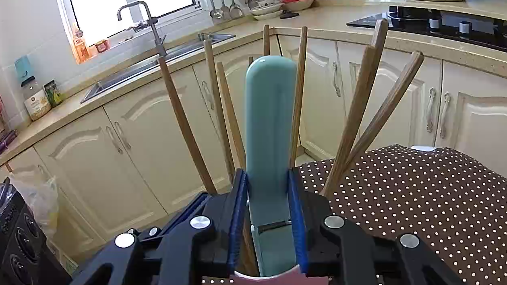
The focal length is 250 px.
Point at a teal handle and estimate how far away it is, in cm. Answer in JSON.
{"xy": [270, 122], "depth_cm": 9.9}
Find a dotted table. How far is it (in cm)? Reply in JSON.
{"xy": [447, 207], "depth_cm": 22.2}
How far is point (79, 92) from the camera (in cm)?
112.1
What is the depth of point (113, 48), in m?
1.224
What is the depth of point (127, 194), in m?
0.986
